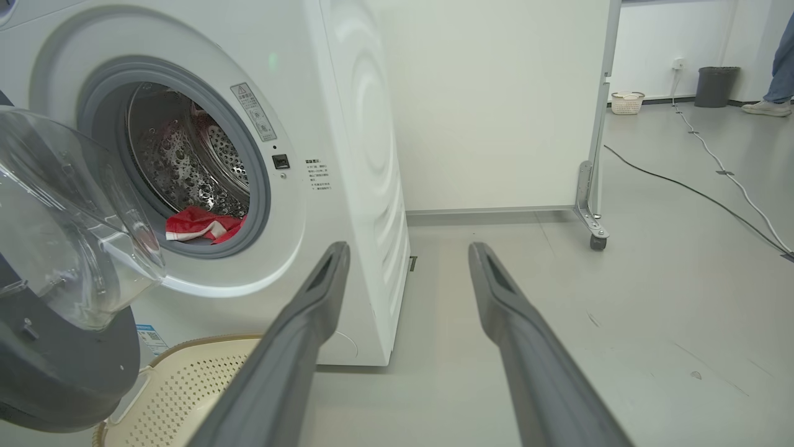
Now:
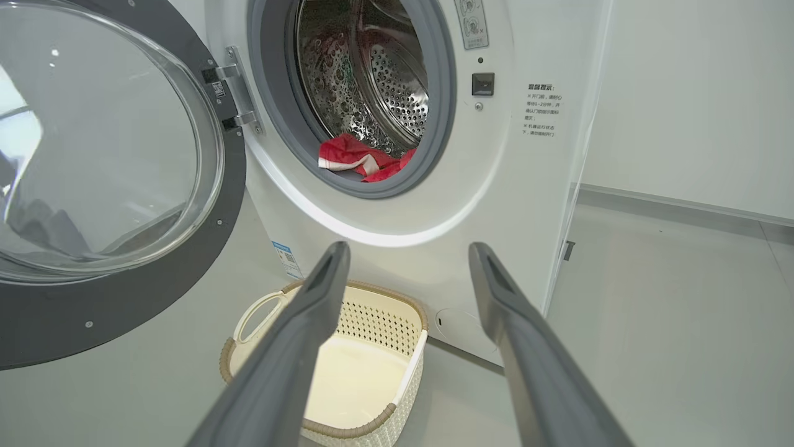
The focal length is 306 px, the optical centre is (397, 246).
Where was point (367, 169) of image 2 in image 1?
[215, 233]
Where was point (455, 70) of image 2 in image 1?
[260, 154]
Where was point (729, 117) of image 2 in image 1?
[488, 150]
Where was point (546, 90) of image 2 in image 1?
[316, 163]
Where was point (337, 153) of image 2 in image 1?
[184, 225]
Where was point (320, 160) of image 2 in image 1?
[167, 234]
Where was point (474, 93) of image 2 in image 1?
[277, 167]
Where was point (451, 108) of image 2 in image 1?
[265, 179]
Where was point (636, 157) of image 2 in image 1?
[443, 187]
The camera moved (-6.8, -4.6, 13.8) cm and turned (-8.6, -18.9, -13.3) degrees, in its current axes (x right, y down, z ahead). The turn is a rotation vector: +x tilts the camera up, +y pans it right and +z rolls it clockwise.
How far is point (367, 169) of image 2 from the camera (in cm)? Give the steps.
Same point in image 1: (215, 233)
Lens distortion: small
Without the rotation = (215, 233) rotated by (8.6, 18.9, 13.3) degrees = (341, 164)
Shift in x = 341 - 367 = -26 px
Pixels from centre = 341 - 397 = -56 px
Depth = (focal length * move right - pixels from centre * move ahead) / shift = (306 * (-6.8) - (-56) * 13.8) / (-26) = (-2080.8 - (-772.8)) / (-26) = -1308 / (-26) = 50.3 cm
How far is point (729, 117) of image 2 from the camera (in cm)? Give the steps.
Same point in image 1: (488, 150)
Lens distortion: too large to triangulate
Depth by eye ≈ 64.3 cm
